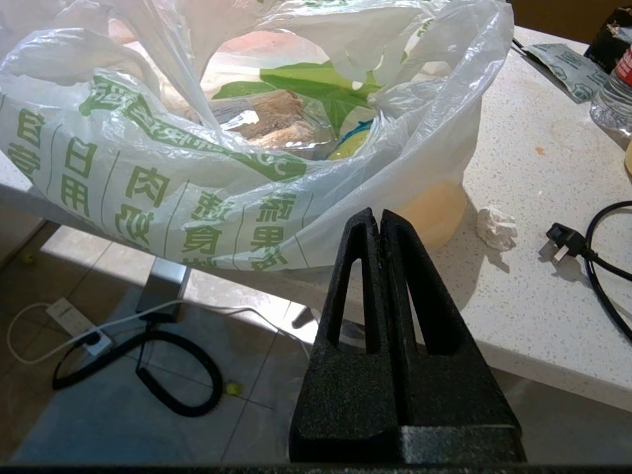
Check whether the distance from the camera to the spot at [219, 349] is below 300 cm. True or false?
True

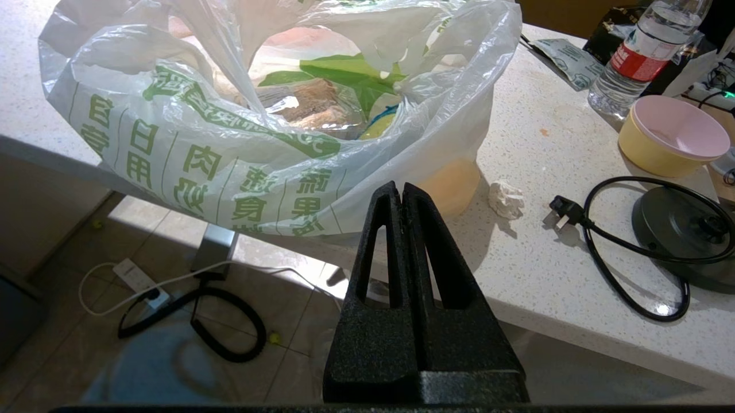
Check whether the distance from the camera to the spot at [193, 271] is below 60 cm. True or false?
False

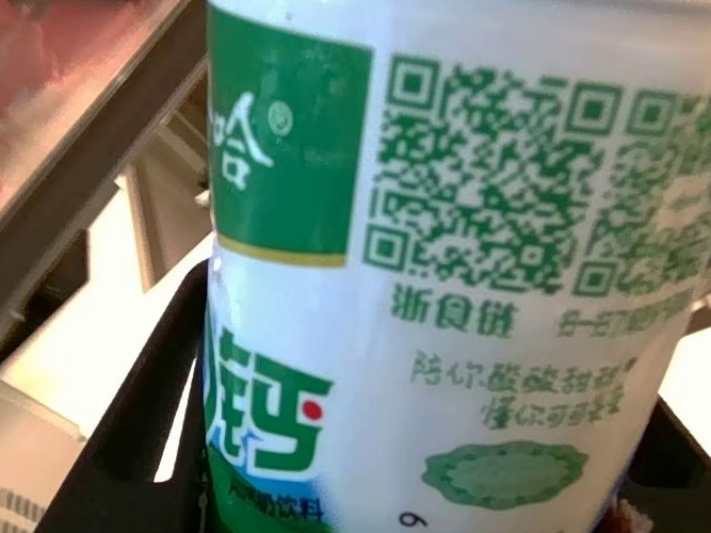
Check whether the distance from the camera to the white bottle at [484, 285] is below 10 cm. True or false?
True

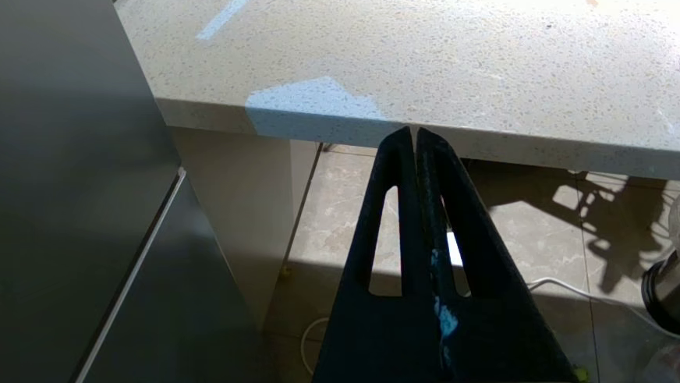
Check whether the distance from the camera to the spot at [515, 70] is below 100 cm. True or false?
True

